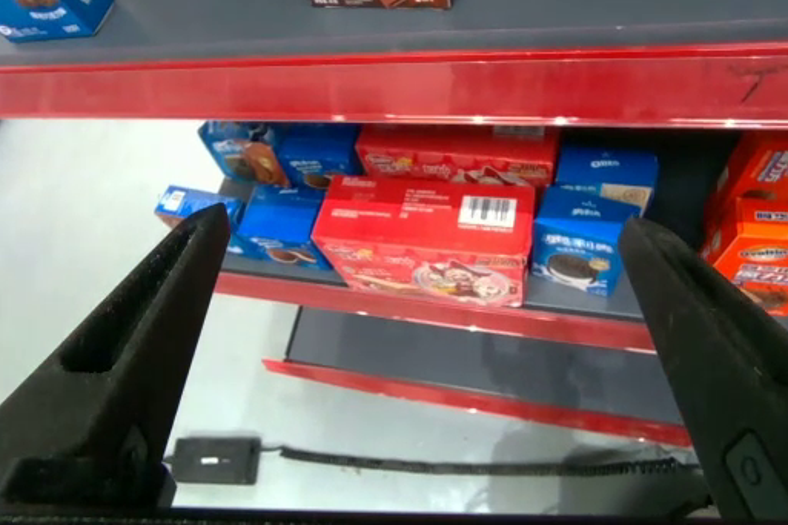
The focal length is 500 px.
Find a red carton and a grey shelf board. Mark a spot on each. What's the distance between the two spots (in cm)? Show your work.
Red carton: pixel (417, 238), depth ≈ 54.1 cm
Grey shelf board: pixel (191, 16), depth ≈ 33.7 cm
Offset across the image ≈ 22.0 cm
Depth offset = 54.1 - 33.7 = 20.4 cm
Distance = √(offset across the image² + depth offset²) = √(22.0² + 20.4²) = 30.0 cm
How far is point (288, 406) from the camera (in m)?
1.203
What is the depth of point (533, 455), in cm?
104.1
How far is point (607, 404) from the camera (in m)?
0.952
